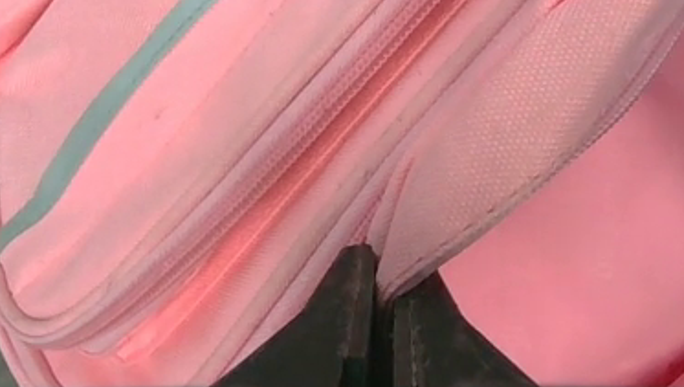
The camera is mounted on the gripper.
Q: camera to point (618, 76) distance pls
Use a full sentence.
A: Measured from the camera, point (618, 76) is 11 cm away.
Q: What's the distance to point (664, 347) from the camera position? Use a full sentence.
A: Point (664, 347) appears at a camera distance of 29 cm.
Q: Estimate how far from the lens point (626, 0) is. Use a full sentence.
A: The range from the camera to point (626, 0) is 11 cm.
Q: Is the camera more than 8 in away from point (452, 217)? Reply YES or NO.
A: NO
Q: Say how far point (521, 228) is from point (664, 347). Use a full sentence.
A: A string stretched from point (521, 228) to point (664, 347) would measure 7 cm.
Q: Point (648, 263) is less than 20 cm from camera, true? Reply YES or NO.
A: NO
